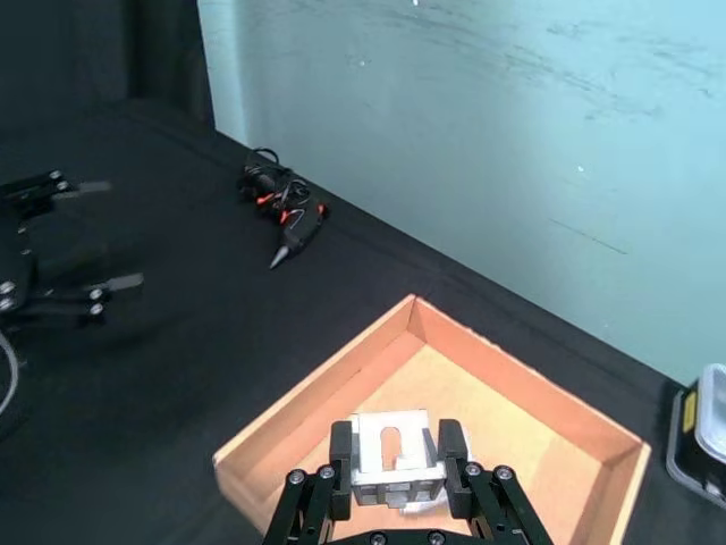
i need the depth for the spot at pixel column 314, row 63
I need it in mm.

849 mm

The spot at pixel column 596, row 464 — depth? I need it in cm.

32.5 cm

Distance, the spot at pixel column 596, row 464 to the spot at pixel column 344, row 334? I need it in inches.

8.5 in

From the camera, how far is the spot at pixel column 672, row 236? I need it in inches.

23.3 in

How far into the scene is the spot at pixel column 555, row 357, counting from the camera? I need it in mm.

402 mm

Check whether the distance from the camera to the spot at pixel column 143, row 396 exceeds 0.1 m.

yep

